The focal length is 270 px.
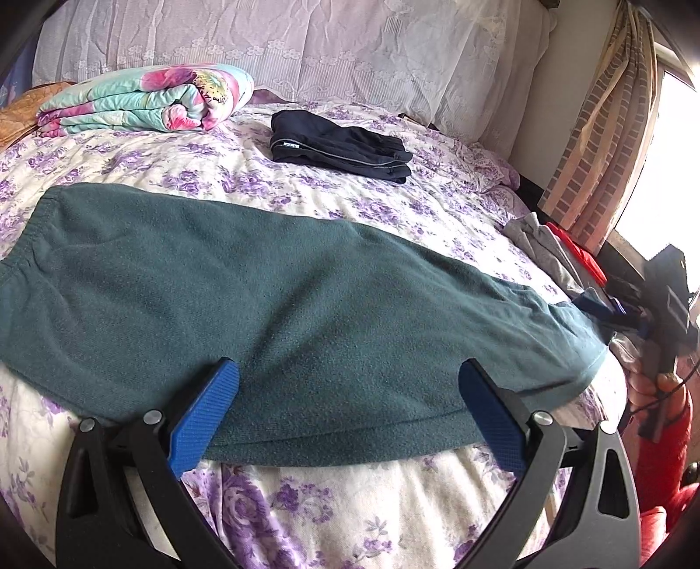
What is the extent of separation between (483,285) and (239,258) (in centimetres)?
21.0

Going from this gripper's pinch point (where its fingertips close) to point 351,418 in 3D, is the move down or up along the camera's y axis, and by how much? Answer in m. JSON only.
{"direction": "down", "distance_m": 0.020}

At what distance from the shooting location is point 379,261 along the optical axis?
19.2cm

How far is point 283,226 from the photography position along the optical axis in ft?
0.581

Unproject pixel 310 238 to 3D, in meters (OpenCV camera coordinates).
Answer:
(-0.025, -0.033, 0.181)

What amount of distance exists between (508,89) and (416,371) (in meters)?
1.180

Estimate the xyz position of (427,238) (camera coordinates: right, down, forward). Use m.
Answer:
(0.091, -0.055, 0.295)

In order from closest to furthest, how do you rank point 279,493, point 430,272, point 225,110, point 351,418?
1. point 279,493
2. point 351,418
3. point 430,272
4. point 225,110

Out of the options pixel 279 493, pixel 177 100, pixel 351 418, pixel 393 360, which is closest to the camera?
pixel 279 493

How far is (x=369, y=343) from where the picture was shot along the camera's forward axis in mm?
136

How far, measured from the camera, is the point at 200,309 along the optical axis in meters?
0.106

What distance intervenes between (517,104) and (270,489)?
1302 mm

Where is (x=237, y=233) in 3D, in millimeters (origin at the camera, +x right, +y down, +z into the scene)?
(-66, -32, 150)

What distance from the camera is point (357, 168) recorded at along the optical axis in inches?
15.57

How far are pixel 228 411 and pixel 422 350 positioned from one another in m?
0.105

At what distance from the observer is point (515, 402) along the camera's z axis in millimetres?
72

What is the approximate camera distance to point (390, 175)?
43.5cm

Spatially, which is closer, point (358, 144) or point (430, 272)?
point (430, 272)

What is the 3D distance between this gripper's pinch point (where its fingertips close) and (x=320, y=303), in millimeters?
33

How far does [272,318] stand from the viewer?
0.126 m

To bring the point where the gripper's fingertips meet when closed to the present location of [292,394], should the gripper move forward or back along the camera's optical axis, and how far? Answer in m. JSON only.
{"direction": "back", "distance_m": 0.028}

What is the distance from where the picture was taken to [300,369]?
0.112 m

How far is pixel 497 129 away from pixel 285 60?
0.828m

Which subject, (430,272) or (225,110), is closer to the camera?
(430,272)

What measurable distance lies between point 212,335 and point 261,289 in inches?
1.54

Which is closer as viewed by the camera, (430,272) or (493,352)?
(493,352)

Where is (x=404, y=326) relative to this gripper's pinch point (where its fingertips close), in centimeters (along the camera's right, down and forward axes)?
(3.3, -1.2, 2.3)
